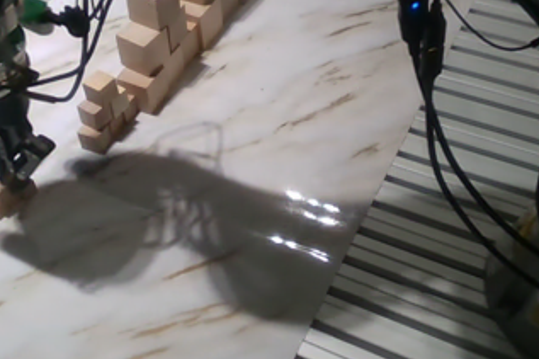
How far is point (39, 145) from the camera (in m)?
0.856
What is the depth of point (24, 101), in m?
0.838
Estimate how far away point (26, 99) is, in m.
0.844
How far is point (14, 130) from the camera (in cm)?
84.5
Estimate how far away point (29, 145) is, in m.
0.860
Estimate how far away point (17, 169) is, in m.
0.898
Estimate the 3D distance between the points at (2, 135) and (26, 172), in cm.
5.4
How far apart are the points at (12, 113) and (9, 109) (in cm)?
0.8
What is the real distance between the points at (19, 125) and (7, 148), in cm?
4.2
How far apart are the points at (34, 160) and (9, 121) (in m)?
0.054
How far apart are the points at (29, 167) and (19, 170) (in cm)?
3.2
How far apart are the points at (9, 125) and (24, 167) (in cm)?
6.0
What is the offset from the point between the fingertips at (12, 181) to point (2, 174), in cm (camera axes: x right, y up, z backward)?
-1.2, 0.8, 0.0
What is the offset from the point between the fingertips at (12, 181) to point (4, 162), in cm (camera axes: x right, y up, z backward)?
-0.8, 2.3, 0.7
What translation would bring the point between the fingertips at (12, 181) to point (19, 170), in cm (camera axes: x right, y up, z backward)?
2.2, 1.3, 4.5
